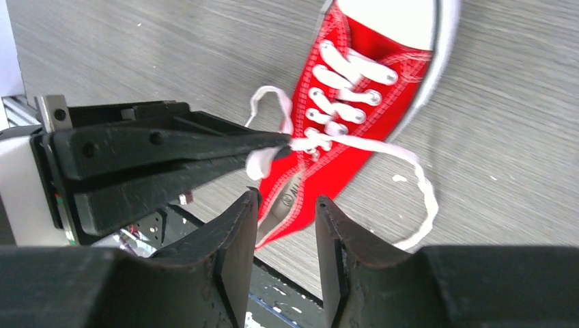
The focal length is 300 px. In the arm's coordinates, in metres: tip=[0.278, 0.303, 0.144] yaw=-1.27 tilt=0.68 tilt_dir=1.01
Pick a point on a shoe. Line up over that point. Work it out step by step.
Shoe: pixel (377, 61)
Going straight down, the gripper lands at: (337, 151)
Error right in the picture ≈ 0.021 m
Error up in the picture ≈ 0.063 m
Picture right, in the arm's axes = (cos(yaw), sin(yaw)) = (cos(-1.27), sin(-1.27)) = (0.296, -0.955)
Picture up, in the arm's axes = (-sin(yaw), cos(yaw)) = (0.955, 0.296)
Move = error right * picture right + error up * picture up = 0.021 * (0.296, -0.955) + 0.063 * (0.955, 0.296) = (0.066, -0.001) m
New position = tip + move = (0.278, 0.303) + (0.066, -0.001) = (0.344, 0.302) m
Distance to move = sqrt(0.066^2 + (-0.001)^2) = 0.066 m
Lined up already (within 0.02 m)? 0.066 >= 0.02, so no
